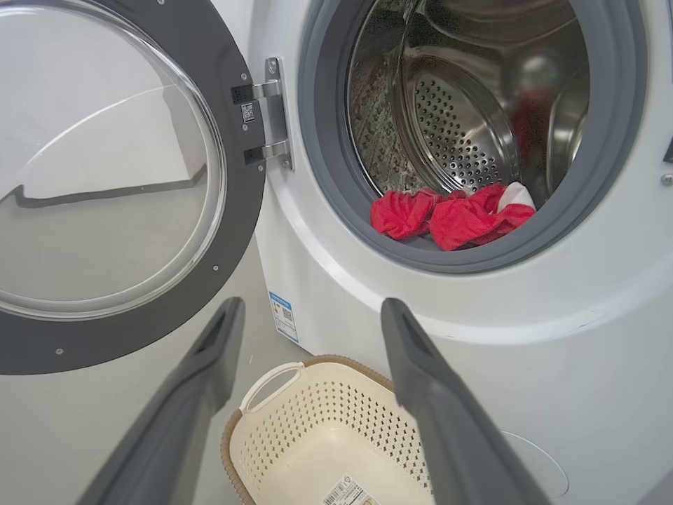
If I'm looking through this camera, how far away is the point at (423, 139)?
Roughly 29 inches.
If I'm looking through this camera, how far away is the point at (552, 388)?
Roughly 14 inches.
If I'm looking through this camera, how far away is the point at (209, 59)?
Roughly 15 inches.
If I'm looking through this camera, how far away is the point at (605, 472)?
Roughly 13 inches.
